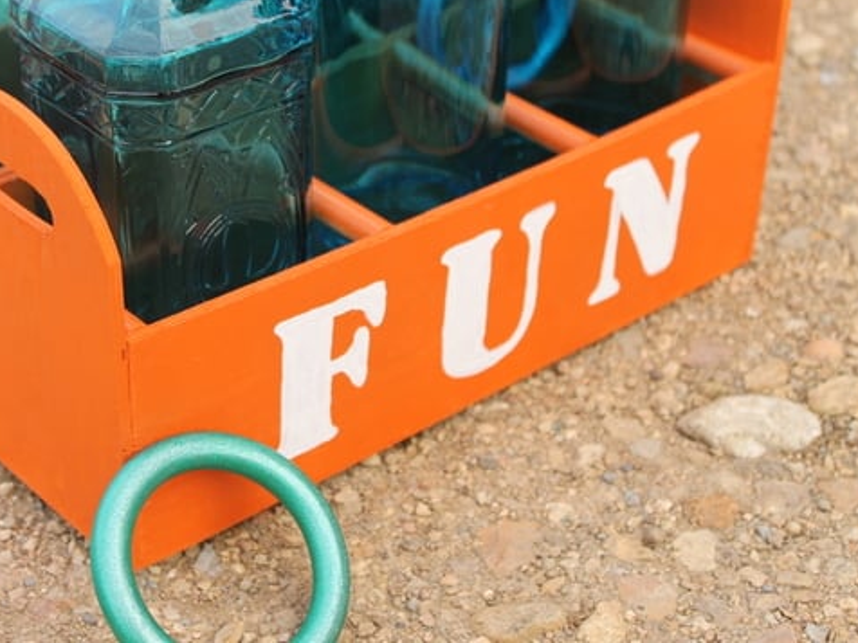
1. Which is the bigger of the two objects in reality, the small pebble seen at 752,425 or the white letter n? Reply in plain English.
The white letter n is bigger in reality.
2. If you stretched a string from the small pebble seen at 752,425 straight to the crate side panel seen at 444,305, how long would it be in centimetres? A rough figure will do. Reply in plain English.
About 15 cm apart.
